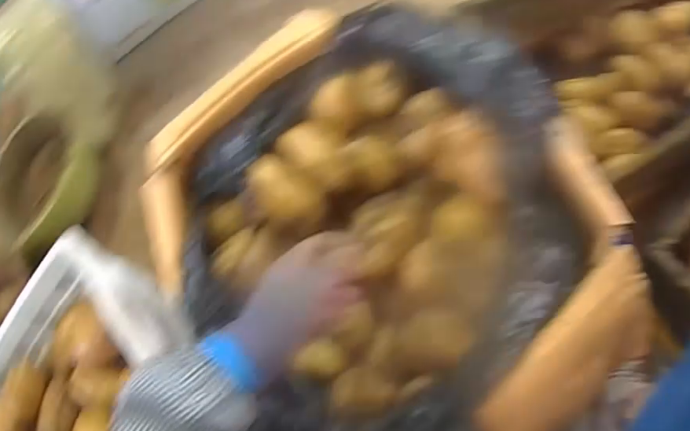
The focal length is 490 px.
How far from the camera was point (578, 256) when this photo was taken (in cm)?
41.8

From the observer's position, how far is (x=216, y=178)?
57.2 centimetres

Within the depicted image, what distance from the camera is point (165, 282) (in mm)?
516

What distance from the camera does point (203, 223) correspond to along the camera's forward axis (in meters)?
0.568

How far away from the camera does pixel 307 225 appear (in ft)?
1.868

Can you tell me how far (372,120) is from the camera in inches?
24.89

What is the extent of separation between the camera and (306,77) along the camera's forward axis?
1.955ft

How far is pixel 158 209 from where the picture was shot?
21.80 inches

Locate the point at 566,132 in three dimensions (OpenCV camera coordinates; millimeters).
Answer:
(228, -90, 463)

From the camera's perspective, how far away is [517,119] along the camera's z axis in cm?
50.5
